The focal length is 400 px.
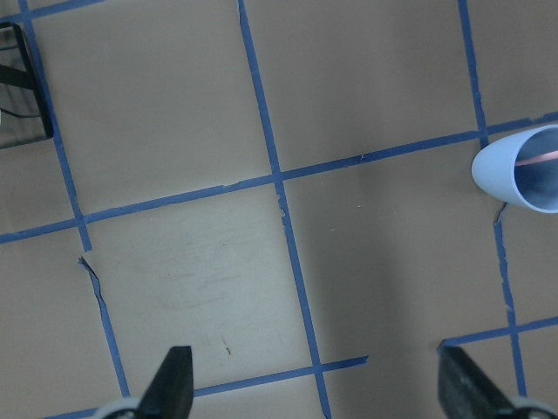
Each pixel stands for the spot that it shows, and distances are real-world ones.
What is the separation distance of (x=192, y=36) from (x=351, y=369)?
438mm

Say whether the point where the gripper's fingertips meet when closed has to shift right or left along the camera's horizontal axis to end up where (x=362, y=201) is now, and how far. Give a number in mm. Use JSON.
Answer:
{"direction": "right", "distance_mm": 82}

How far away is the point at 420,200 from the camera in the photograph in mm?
474

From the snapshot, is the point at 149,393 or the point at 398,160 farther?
the point at 398,160

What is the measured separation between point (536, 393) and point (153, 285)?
490 millimetres

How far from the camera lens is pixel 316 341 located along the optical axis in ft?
1.622

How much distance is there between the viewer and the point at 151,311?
49.3cm

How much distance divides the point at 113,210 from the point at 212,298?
0.157 m

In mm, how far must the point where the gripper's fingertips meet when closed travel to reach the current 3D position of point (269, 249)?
324

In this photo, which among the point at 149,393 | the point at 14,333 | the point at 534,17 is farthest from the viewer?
the point at 14,333

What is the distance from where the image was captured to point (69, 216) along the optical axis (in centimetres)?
48.2

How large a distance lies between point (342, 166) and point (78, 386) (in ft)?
1.397

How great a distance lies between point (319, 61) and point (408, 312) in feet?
1.030

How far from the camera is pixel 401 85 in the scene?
46.0 centimetres

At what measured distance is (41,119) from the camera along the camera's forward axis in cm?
46.5

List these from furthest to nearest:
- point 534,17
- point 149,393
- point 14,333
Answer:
point 14,333 → point 534,17 → point 149,393

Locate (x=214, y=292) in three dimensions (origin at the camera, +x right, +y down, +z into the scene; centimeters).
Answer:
(-8.2, 10.2, 48.9)

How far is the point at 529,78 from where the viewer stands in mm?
457

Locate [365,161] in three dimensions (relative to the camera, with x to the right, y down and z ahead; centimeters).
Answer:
(9.7, -5.6, 47.0)

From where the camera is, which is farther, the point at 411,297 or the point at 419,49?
the point at 411,297

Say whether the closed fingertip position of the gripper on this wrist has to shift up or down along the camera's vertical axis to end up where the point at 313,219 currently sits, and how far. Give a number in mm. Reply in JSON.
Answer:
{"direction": "up", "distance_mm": 46}

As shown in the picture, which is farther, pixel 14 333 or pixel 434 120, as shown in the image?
pixel 14 333

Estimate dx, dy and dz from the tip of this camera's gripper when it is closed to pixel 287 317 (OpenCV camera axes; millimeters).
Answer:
(-6, 74, 331)

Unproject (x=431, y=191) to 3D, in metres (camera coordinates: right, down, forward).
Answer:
(0.174, -0.020, 0.473)

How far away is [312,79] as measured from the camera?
0.461m

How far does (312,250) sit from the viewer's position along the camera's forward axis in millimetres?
482

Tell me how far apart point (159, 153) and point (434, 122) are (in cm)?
32.1
